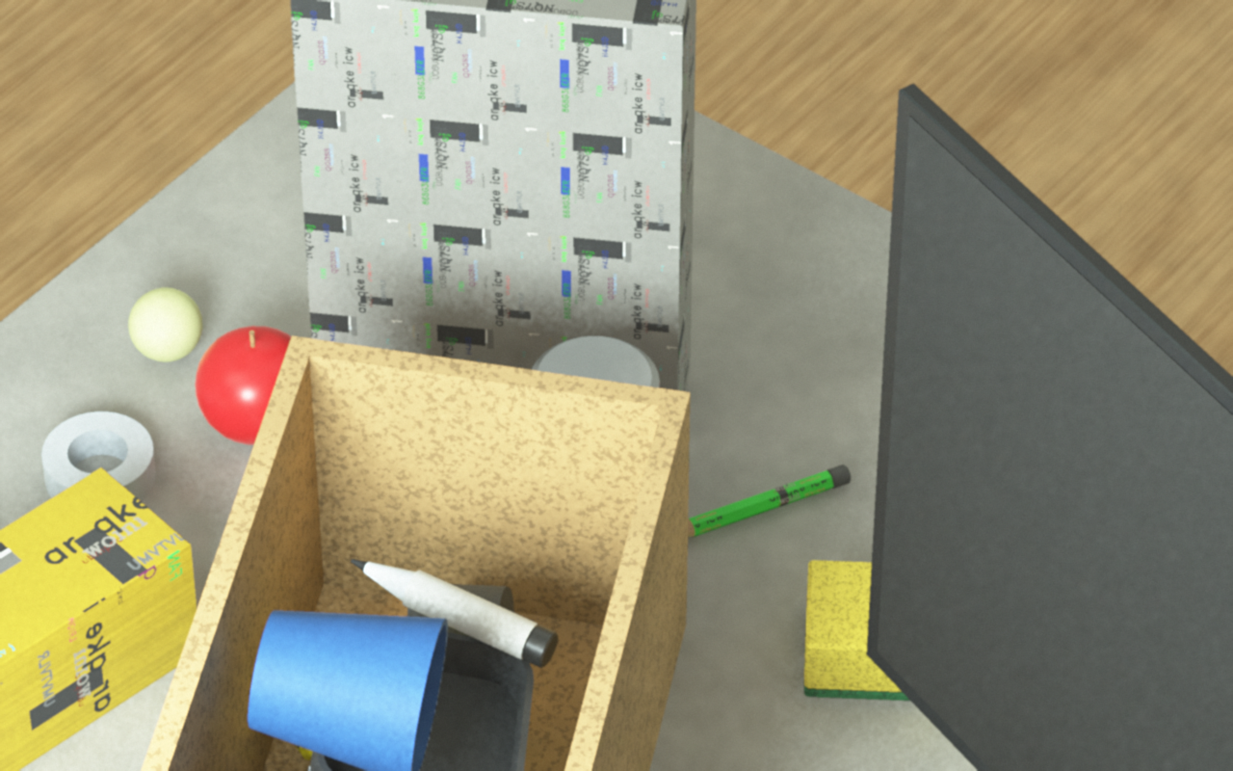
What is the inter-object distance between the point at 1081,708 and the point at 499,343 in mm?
487

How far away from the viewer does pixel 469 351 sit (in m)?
2.527

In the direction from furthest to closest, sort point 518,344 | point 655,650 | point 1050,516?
point 518,344, point 655,650, point 1050,516

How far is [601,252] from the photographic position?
2.463 metres

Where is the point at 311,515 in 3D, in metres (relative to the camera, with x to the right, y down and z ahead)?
(-0.154, 0.065, 2.424)

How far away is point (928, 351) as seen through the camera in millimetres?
2132

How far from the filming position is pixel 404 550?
8.043 feet

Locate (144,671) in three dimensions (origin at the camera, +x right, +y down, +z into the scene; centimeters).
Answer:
(-23.9, 14.4, 242.6)

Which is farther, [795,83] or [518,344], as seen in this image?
[795,83]

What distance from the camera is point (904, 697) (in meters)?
2.427

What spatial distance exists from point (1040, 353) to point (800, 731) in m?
0.425

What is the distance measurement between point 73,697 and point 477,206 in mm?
322

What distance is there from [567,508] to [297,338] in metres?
0.161

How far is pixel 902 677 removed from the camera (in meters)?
2.295

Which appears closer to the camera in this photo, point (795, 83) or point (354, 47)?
point (354, 47)

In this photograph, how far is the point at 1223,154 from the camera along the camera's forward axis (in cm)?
400.0

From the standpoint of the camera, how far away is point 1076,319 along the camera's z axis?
2.007 meters

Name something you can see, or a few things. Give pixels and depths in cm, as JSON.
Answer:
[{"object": "cup", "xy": [350, 685], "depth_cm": 219.4}, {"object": "marker", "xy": [466, 612], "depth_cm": 229.7}]
